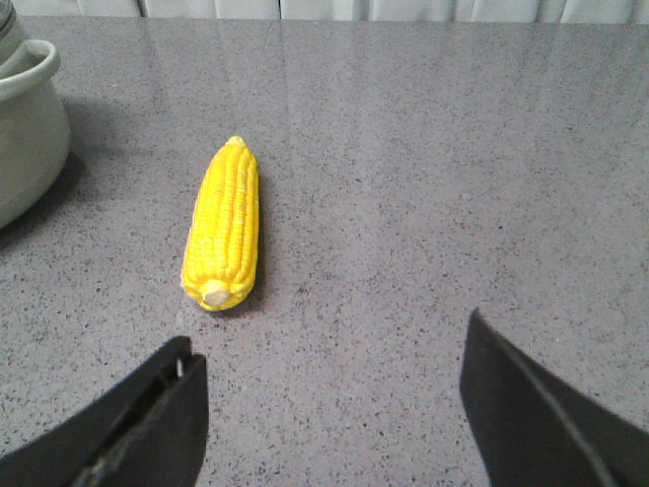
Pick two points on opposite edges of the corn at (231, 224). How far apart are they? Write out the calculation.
Real size ≈ 4.5 cm
Edges: (192, 218), (257, 228)
Apparent size = sqrt((257 - 192)^2 + (228 - 218)^2) = 66 px
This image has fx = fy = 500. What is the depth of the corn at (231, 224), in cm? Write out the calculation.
Depth = focal length * real size / apparent size = 500 * 4.5 / 66 = 34.1 cm
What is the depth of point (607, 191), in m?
0.432
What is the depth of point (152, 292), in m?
0.357
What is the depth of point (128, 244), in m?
0.392
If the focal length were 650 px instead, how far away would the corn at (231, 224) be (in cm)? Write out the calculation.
Depth = focal length * real size / apparent size = 650 * 4.5 / 66 = 44.3 cm
